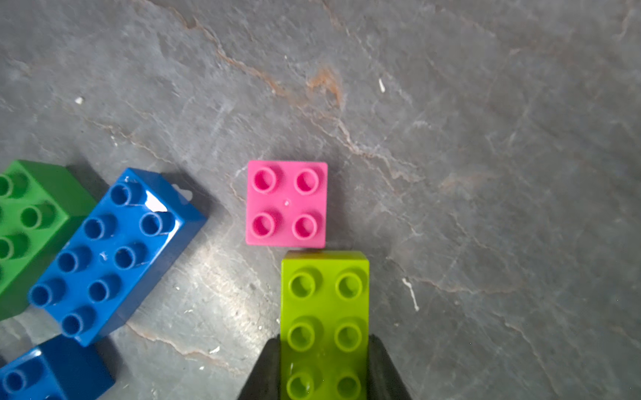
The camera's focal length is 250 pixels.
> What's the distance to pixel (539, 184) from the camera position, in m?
approx. 0.114 meters
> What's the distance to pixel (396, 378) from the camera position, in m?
approx. 0.071 meters
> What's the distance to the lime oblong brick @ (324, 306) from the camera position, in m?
approx. 0.087 meters
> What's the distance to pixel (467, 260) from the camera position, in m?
approx. 0.114 meters
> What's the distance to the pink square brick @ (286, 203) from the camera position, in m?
approx. 0.099 meters
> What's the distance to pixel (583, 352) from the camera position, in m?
approx. 0.111 meters
